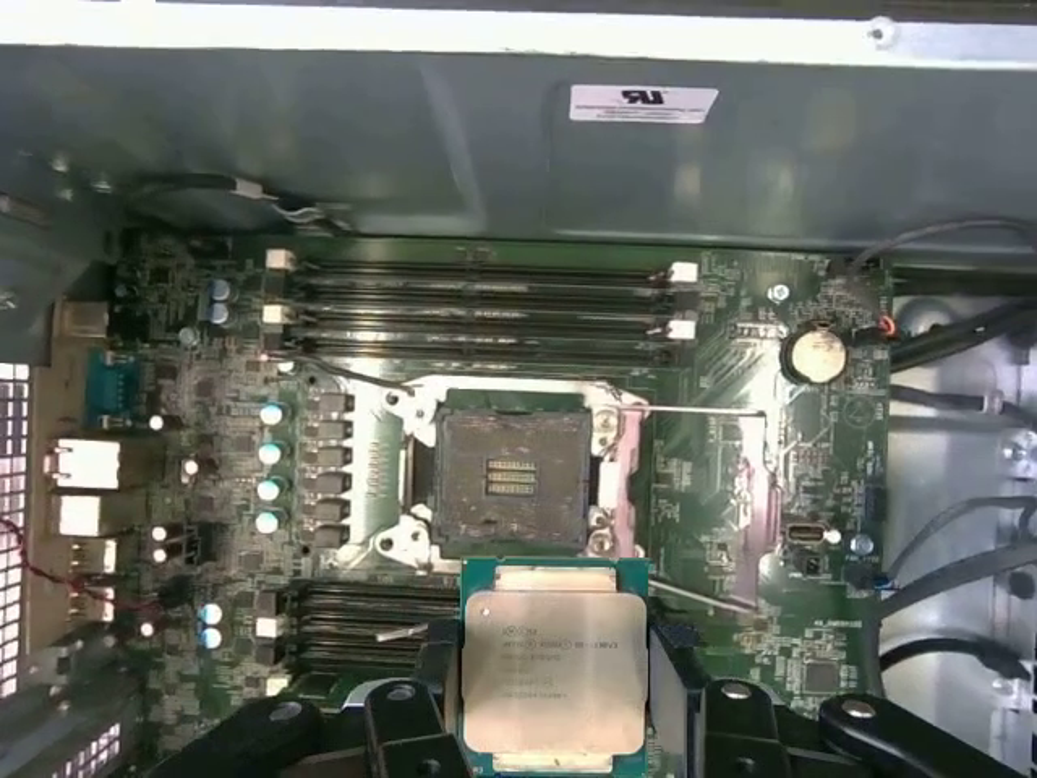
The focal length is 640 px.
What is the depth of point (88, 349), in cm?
24.0
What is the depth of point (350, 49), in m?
0.100
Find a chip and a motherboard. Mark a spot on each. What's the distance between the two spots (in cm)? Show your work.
Chip: pixel (512, 470), depth ≈ 24.5 cm
Motherboard: pixel (383, 412), depth ≈ 24.9 cm
Difference in the image plane ≈ 5.5 cm
Depth difference = 24.9 − 24.5 = 0.4 cm
Straight-line distance = √(difference in the image plane² + depth difference²) = √(5.5² + 0.4²) = 5.5 cm
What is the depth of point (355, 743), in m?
0.103
